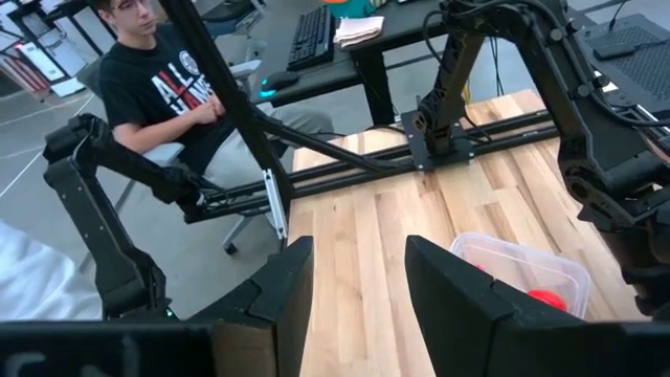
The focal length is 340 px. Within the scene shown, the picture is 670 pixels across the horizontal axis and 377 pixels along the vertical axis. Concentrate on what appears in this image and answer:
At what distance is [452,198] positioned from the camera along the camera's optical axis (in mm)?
676

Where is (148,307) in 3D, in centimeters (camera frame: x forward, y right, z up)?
(45.1, -24.6, -15.8)

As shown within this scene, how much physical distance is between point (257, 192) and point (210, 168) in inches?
23.25

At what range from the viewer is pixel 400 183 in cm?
74.4

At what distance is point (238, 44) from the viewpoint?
3.540m

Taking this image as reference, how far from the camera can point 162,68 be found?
1373 millimetres

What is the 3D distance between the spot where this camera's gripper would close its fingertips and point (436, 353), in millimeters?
37

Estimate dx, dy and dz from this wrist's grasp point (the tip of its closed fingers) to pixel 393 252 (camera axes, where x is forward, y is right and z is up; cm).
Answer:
(52.2, 10.4, -9.9)

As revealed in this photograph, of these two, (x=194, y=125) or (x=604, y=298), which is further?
(x=194, y=125)

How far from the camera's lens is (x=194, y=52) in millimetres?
547

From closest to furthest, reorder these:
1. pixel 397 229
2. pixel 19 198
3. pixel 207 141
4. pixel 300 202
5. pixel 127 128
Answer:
pixel 397 229
pixel 300 202
pixel 127 128
pixel 207 141
pixel 19 198

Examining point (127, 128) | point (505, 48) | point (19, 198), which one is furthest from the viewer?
point (19, 198)

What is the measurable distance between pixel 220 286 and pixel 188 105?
3.057 feet

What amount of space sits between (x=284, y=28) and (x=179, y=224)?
4.820 feet

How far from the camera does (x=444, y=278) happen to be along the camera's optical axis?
7.7cm

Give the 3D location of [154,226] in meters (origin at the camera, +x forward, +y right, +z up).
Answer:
(2.290, -1.204, -0.250)

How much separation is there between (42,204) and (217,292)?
2259 millimetres

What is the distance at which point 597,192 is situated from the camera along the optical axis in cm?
34.4

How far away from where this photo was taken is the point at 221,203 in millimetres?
868

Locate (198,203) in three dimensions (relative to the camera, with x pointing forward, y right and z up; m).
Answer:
(0.846, -0.334, -0.034)

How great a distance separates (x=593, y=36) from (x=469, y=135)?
0.826 metres

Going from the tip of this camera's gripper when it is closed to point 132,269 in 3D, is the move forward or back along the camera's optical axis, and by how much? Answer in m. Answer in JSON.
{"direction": "forward", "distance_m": 0.343}

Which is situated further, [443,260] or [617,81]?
[617,81]

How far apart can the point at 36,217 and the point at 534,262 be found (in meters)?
3.592

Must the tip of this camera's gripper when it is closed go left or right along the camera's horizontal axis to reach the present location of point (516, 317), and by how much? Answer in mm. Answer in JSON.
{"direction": "right", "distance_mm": 22}

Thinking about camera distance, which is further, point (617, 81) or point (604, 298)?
point (617, 81)

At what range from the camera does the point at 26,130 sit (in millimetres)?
4108
